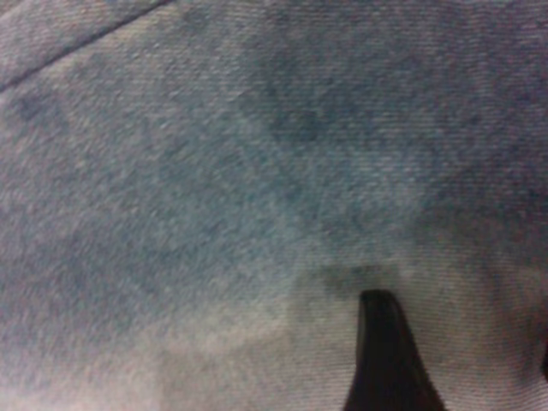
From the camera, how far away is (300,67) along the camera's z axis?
0.408 feet

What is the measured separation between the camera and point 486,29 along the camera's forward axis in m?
0.119

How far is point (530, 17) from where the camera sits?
0.384ft

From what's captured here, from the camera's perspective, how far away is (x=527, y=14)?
0.117m

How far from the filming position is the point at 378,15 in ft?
0.397
